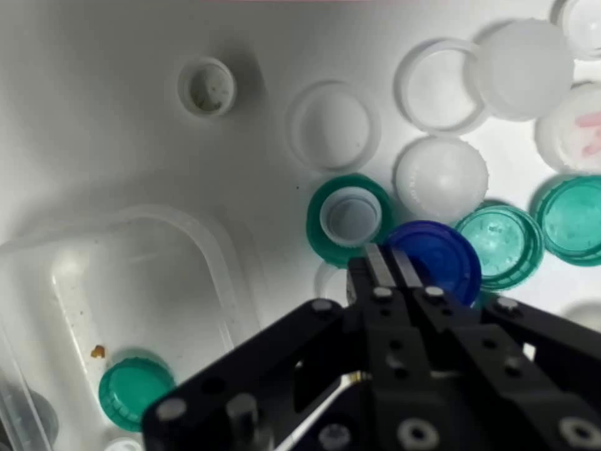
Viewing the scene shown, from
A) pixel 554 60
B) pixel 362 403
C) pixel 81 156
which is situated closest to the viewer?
pixel 362 403

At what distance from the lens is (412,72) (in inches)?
8.11

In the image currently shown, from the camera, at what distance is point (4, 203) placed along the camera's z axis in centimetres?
24.3

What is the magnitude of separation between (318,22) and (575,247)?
6.15 inches

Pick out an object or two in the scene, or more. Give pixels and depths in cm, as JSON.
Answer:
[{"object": "bowl", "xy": [184, 222], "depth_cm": 23.2}, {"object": "blue cap", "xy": [448, 259], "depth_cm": 16.9}]

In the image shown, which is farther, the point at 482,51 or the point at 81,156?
the point at 81,156

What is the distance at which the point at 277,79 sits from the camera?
21.5 centimetres

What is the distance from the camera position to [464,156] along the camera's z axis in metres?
0.209

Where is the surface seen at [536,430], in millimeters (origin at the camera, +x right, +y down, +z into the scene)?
(40, 34, 76)

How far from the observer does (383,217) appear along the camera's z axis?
8.26 inches

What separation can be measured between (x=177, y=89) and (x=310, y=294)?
0.119 metres

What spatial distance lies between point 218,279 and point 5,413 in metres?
0.124

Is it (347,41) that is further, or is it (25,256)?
(25,256)

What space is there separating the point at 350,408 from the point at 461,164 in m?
0.149

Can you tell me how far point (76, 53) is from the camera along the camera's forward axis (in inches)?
8.84

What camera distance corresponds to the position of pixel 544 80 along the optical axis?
0.652ft

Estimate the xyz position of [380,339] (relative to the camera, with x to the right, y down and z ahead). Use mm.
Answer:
(18, 26, 103)

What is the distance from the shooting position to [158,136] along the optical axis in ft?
0.745
